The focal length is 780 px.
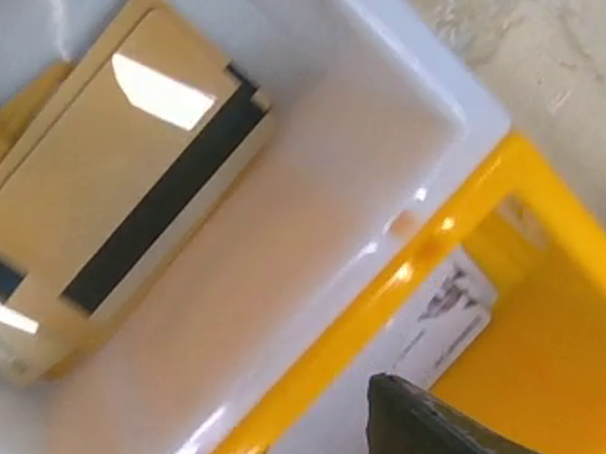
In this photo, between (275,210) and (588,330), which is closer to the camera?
(275,210)

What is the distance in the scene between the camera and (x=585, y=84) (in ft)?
0.972

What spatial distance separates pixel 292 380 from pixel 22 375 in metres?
0.103

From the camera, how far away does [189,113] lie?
0.235 metres

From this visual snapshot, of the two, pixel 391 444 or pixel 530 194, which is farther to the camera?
pixel 530 194

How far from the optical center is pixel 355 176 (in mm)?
207

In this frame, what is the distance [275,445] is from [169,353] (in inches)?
3.98

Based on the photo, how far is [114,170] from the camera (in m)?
0.232

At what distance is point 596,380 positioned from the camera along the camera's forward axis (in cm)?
26.8

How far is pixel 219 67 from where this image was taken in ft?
0.771

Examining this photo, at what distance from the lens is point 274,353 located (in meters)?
0.193

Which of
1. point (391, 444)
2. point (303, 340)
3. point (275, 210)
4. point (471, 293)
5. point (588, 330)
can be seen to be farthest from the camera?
point (471, 293)

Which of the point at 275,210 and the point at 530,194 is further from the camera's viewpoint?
the point at 275,210

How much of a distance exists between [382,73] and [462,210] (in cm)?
3.8

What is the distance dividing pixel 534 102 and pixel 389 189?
119mm

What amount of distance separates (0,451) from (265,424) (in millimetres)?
81

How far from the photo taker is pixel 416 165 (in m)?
0.193

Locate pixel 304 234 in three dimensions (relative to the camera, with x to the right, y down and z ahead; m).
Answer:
(0.000, 0.002, 0.208)

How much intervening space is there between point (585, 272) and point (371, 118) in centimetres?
7.0

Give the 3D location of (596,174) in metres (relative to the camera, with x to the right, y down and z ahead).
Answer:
(0.107, -0.019, 0.313)

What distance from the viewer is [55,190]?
228mm

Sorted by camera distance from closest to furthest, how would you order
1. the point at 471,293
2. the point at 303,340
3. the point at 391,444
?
the point at 391,444, the point at 303,340, the point at 471,293

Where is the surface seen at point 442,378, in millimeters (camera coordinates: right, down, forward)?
(54, 61, 322)
